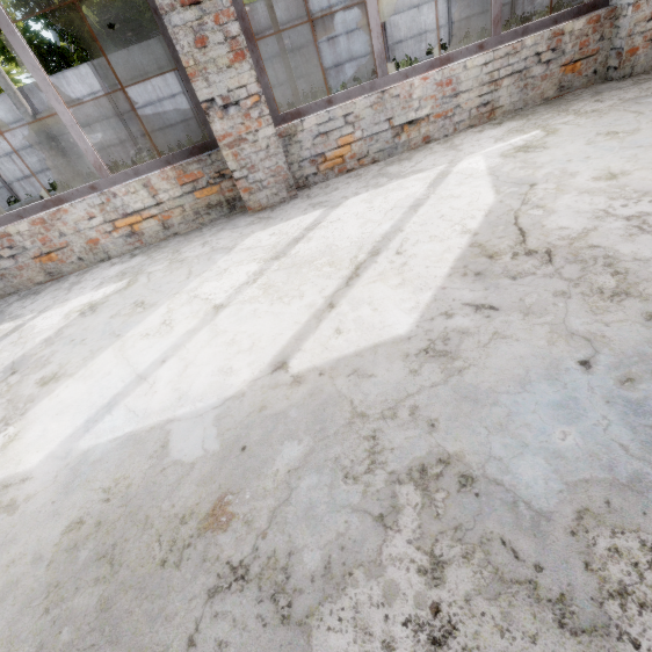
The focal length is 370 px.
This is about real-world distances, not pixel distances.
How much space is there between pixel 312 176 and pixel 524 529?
13.4 ft

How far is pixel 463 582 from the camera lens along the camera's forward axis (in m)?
1.18

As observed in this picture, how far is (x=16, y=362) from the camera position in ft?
10.5

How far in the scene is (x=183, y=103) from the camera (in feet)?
52.4

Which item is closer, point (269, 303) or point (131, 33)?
point (269, 303)

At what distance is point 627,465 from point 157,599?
1810 millimetres

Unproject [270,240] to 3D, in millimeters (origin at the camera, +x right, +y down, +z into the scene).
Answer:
(-528, -824, 3617)

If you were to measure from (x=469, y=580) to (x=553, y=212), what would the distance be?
245 cm

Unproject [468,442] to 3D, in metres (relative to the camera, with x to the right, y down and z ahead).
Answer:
(0.60, 0.49, 1.53)

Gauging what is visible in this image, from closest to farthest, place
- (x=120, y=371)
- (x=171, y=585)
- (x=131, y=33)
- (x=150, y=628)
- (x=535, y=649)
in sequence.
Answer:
(x=535, y=649)
(x=150, y=628)
(x=171, y=585)
(x=120, y=371)
(x=131, y=33)

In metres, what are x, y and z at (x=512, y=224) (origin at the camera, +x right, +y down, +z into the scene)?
(1.34, -0.73, 2.65)

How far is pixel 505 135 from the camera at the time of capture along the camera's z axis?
396 cm

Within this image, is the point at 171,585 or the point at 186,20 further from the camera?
the point at 186,20

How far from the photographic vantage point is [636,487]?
1.24m

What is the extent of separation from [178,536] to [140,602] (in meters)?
0.24

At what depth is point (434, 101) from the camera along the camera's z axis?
4162 millimetres

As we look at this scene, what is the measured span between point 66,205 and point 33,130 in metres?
14.9

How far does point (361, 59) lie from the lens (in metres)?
16.2

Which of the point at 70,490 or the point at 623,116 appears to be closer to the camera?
the point at 70,490

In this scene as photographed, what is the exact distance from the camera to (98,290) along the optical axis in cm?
390

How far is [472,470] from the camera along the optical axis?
1.44 metres

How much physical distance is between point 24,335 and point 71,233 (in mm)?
1324

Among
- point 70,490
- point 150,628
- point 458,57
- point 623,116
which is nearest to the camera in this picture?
point 150,628
